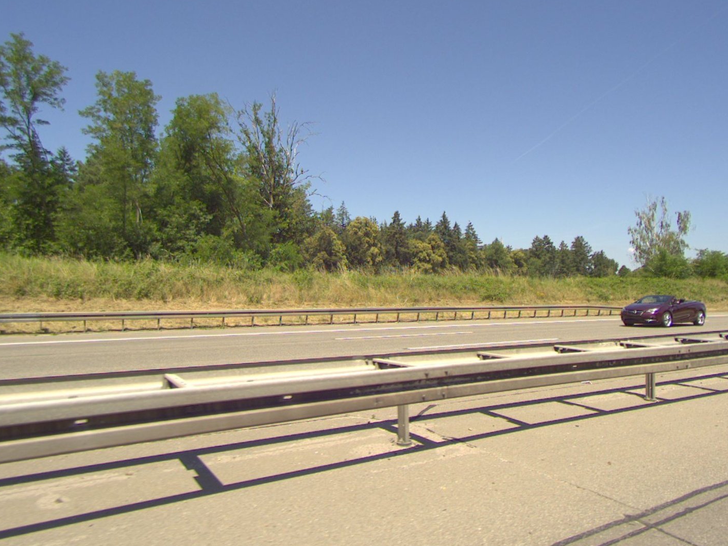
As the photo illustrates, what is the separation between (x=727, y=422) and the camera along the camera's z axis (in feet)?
18.2

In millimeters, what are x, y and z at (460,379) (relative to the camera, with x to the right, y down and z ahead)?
(853, 901, 4520)

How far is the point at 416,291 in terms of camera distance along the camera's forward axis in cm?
3140

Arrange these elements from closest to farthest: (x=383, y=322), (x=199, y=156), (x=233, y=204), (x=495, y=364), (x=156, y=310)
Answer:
(x=495, y=364)
(x=156, y=310)
(x=383, y=322)
(x=199, y=156)
(x=233, y=204)

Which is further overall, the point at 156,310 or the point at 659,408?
the point at 156,310

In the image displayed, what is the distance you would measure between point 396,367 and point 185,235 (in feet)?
126

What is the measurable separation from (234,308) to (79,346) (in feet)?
31.1

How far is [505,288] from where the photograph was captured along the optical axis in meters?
35.7

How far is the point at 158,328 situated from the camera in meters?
19.7

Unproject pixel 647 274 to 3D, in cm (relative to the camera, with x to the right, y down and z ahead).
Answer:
(2712, 13, 4966)

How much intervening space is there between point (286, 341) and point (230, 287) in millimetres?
12287

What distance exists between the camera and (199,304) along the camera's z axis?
2336 cm

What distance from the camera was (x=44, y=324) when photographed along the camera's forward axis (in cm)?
1844

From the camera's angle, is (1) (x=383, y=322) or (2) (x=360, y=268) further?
(2) (x=360, y=268)

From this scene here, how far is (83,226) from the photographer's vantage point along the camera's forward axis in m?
32.6

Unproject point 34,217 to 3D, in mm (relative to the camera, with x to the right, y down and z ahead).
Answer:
(-21144, -3429, 31672)

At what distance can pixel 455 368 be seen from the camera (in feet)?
14.7

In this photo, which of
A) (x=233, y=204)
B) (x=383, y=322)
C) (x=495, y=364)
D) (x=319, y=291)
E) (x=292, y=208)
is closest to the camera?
(x=495, y=364)

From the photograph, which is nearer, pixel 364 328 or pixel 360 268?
pixel 364 328

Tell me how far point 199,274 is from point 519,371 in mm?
22292

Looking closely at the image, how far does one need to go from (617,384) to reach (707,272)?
6091 cm

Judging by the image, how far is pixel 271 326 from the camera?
20692mm

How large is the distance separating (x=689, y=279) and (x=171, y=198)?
49137 millimetres
